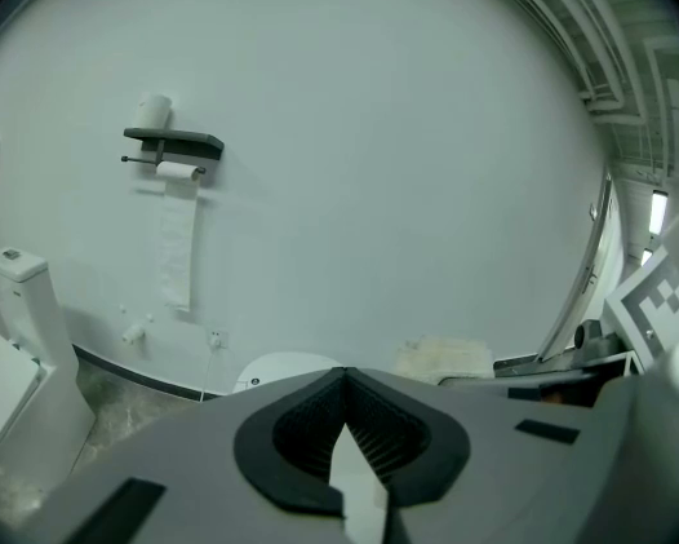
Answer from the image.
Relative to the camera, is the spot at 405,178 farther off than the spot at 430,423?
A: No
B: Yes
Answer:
B
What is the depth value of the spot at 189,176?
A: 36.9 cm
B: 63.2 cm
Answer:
A
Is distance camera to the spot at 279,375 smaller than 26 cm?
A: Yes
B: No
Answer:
B
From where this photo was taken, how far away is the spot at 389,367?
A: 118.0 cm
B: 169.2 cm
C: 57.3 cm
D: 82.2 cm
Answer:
D
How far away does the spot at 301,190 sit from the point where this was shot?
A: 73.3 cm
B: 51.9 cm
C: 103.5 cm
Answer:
B
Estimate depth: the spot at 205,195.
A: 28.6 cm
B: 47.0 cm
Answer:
B
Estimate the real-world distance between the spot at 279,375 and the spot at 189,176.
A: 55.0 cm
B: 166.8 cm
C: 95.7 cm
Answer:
A
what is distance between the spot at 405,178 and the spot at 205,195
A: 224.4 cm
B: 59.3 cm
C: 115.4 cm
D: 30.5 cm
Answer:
B
